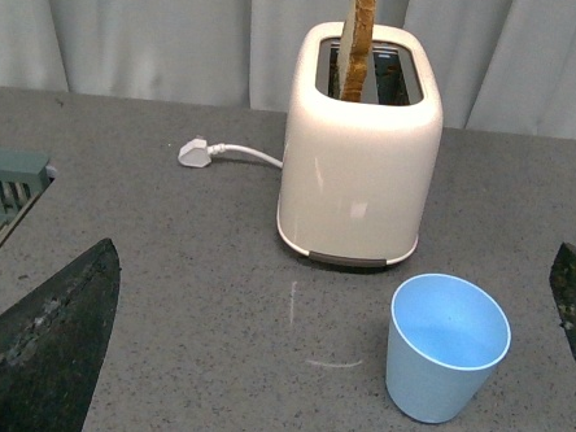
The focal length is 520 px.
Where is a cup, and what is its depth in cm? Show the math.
Position in the image: (449, 335)
Edges: (443, 422), (454, 277)
Size in pixels = √((454 - 443)² + (422 - 277)²) = 145 px
True size ≈ 10.0 cm
Distance from the camera = focal length × true size / size in pixels = 520 × 10.0 / 145 = 35.9 cm
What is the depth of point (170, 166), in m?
0.61
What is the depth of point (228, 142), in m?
0.67
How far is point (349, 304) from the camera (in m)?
0.45
